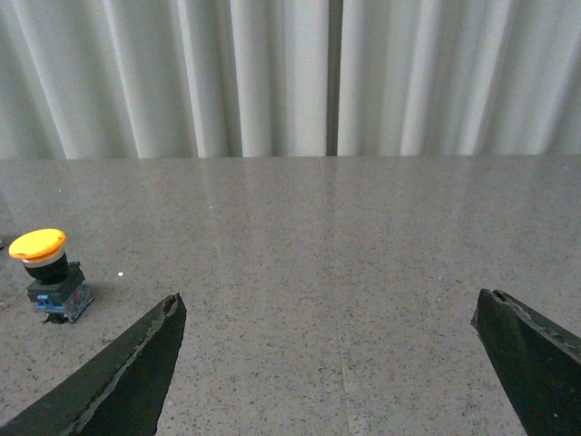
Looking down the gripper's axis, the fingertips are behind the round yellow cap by 158 millimetres.
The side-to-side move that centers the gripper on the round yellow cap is 206 millimetres left.
